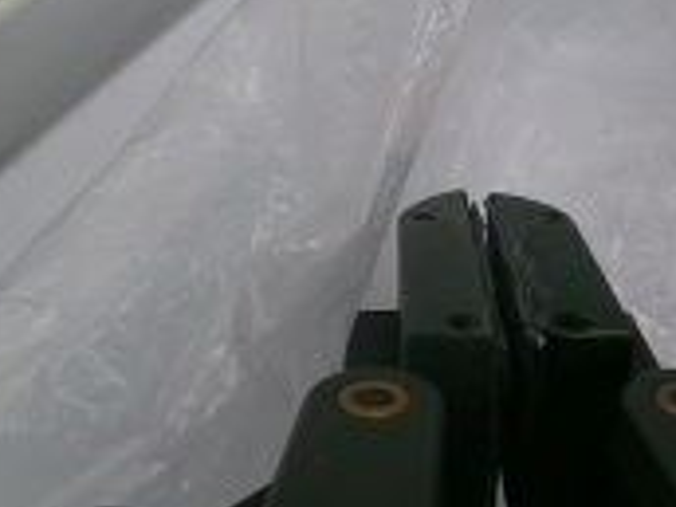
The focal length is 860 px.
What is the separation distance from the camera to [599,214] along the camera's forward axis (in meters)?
0.121

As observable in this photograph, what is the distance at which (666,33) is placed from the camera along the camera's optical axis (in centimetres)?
14.2

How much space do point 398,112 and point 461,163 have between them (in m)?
0.012

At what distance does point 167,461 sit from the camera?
9.4cm

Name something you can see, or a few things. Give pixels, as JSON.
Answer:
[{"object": "crinkled clear plastic bag", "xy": [658, 37]}]

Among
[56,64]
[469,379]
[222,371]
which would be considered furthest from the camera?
[56,64]

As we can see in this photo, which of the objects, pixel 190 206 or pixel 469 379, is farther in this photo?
pixel 190 206

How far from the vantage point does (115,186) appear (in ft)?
0.388

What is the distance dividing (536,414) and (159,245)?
6.1 cm

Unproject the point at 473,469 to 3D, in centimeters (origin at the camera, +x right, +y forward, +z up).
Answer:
(1.2, 7.7, -2.0)

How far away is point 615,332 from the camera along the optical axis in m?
0.074

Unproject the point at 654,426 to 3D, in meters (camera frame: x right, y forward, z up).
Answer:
(0.025, 0.067, -0.014)

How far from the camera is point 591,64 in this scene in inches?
5.37

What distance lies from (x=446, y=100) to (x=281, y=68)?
0.084 ft

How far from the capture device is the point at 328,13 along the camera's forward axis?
13.6 centimetres

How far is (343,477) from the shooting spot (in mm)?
63

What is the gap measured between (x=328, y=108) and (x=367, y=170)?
1.6 centimetres

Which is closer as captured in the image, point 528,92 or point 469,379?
point 469,379
